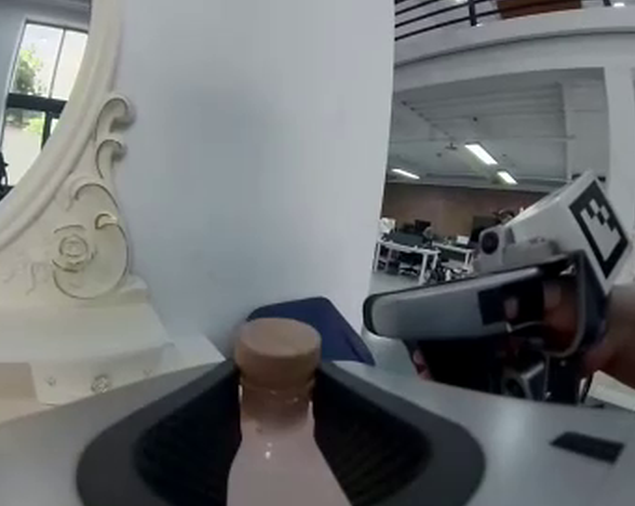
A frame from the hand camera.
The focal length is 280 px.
Prompt: Is the gap between the camera and the spot at (282,58) smaller than 900 mm? (yes/no)
Response: yes

Prompt: Hey, which is nearer the camera, the spot at (332,201) or the spot at (269,315)?
Response: spot at (269,315)

Prompt: Find the distance between the spot at (371,380) and the camera. In millimeters, please. Digits only.
Response: 101

Prompt: Say the depth of the spot at (202,93). In millimeters, please. Digits only.
Response: 429

Prompt: Taking depth into account, what's the distance between the spot at (282,58) and the spot at (371,380)? In millimeters, please. Digits only.
Response: 640

Prompt: Give me the depth of the spot at (60,322). In millimeters, please. Digits only.
Response: 287

Prompt: Give me the range from the camera to the spot at (276,265). In millimeters, please. Digits only.
Response: 640

Prompt: Using depth, how far is the spot at (60,322) from the spot at (276,265)? In millimeters, please. Digits only.
Response: 441

